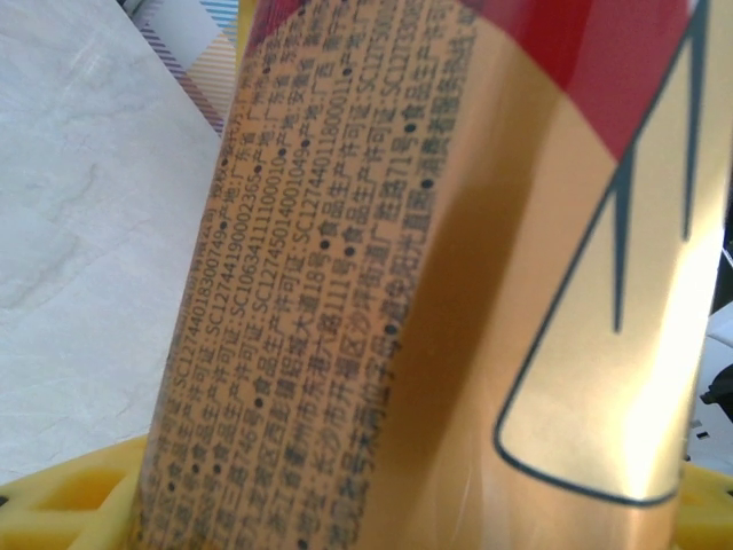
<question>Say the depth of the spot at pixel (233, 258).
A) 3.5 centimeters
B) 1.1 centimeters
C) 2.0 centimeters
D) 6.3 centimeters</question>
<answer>D)</answer>
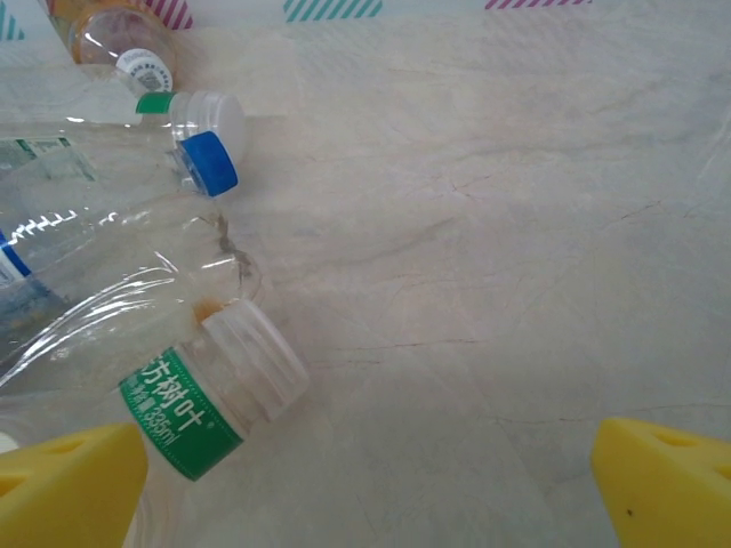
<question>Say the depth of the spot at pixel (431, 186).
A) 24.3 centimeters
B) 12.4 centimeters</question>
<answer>A)</answer>
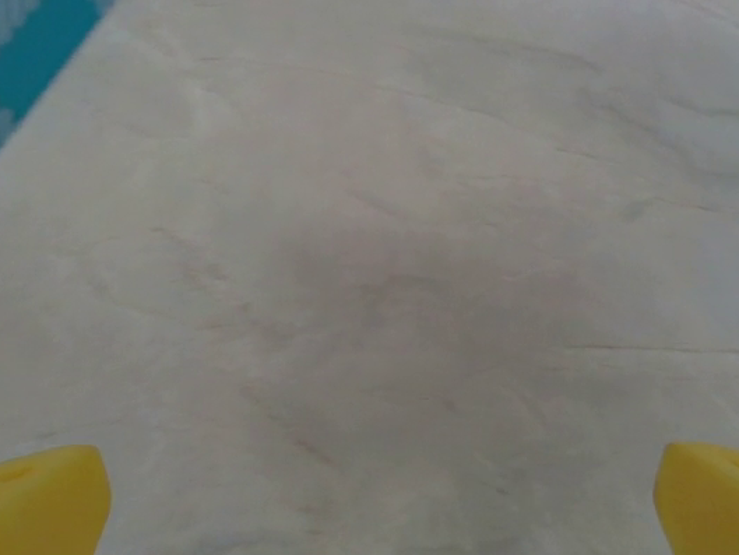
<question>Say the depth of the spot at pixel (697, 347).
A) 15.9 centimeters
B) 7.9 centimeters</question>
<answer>A)</answer>
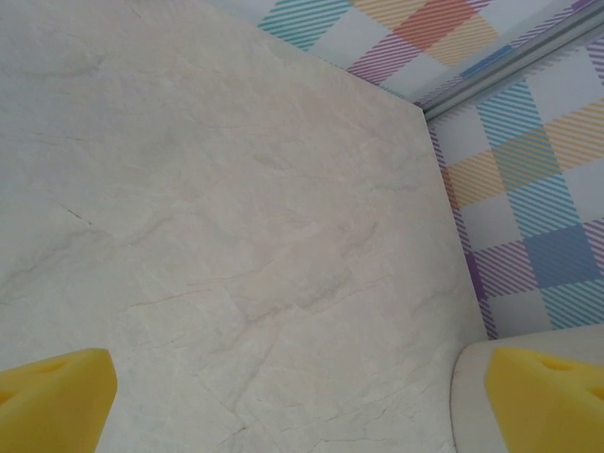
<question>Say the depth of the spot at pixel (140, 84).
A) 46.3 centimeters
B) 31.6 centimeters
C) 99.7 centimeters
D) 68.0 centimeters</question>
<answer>B)</answer>
